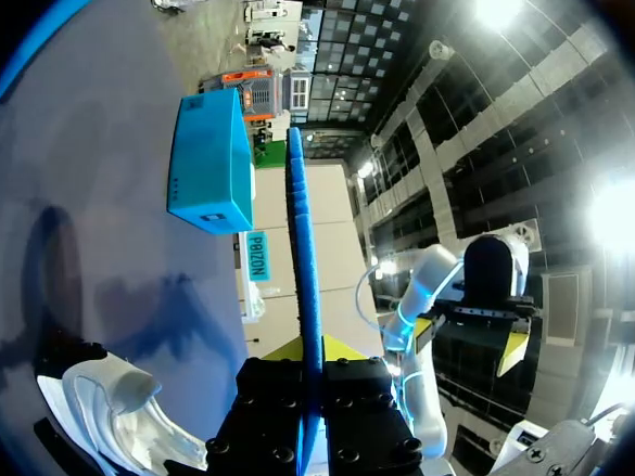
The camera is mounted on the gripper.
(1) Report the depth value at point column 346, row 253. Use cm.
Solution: 254.5 centimetres
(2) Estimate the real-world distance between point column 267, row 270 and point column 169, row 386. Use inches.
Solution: 61.8 inches
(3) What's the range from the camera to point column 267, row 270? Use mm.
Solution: 1827 millimetres
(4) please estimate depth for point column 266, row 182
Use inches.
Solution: 108.4 inches
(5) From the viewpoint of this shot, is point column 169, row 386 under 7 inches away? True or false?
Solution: false
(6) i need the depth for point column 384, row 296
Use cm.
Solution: 651.2 centimetres
